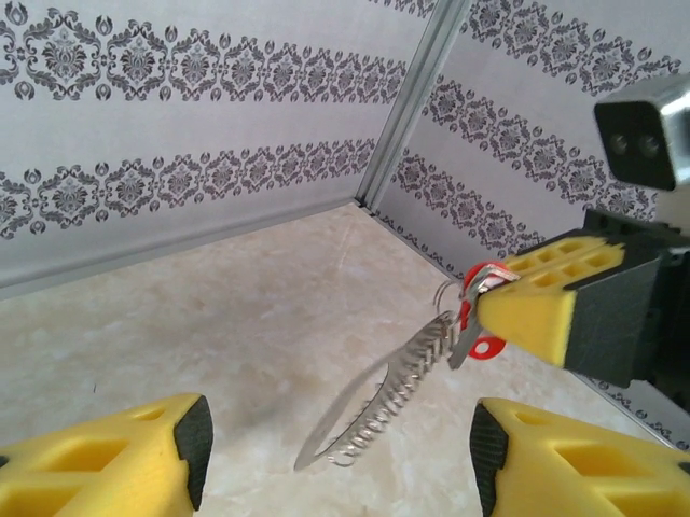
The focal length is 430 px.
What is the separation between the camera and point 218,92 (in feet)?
1.503

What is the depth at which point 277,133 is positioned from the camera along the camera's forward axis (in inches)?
22.19

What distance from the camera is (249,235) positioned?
1.901ft

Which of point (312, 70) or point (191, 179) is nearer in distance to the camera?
point (191, 179)

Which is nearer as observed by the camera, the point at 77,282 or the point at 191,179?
the point at 77,282

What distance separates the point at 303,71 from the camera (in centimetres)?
52.9

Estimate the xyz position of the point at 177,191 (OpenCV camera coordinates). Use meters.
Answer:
(-0.190, -0.084, 0.500)

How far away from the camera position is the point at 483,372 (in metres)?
0.525

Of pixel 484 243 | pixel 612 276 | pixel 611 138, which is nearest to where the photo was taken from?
pixel 612 276

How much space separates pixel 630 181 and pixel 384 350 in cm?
34.3

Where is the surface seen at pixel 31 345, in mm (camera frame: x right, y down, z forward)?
(-260, 71, 356)

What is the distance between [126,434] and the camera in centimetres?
7.2

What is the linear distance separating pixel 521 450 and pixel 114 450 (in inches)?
2.72

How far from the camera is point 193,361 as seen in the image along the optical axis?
0.398 metres

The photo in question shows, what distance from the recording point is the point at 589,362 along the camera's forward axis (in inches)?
6.88

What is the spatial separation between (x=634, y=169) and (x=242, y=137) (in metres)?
0.434

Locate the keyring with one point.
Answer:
[388,393]

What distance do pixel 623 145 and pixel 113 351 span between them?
402 millimetres
